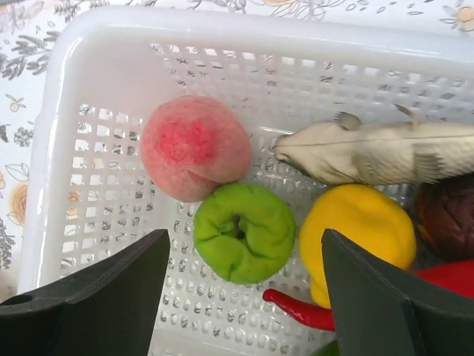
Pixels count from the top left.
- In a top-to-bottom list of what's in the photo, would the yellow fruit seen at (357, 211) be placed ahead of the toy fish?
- no
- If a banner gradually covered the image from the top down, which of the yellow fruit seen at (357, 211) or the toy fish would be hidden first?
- the toy fish
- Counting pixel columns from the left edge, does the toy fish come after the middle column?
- yes
